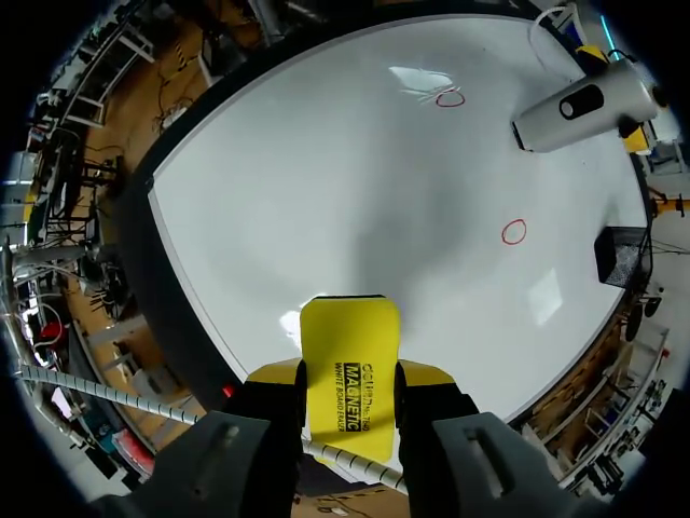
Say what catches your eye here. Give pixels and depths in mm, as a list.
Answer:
- yellow eraser (347,345): 96 mm

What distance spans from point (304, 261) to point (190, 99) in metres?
0.31

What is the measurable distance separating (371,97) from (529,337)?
33.3 cm

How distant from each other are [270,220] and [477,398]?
1.052ft

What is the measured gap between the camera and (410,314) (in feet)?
0.70

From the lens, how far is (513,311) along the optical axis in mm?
205

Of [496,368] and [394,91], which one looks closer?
[394,91]

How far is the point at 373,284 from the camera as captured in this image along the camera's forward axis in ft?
0.69

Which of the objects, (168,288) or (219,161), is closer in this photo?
(219,161)

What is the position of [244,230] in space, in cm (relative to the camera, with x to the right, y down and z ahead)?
(-10.9, -3.5, 21.4)

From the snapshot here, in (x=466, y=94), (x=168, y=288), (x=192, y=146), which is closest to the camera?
(x=466, y=94)

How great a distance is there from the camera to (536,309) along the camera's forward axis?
20.3cm

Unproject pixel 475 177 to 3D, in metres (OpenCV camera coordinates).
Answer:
(0.128, -0.088, 0.194)

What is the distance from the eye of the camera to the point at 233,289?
0.22 meters

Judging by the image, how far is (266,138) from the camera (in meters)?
0.20

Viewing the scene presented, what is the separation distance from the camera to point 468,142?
0.19 meters

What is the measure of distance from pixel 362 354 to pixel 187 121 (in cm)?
34.9

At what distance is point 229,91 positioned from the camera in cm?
19.8
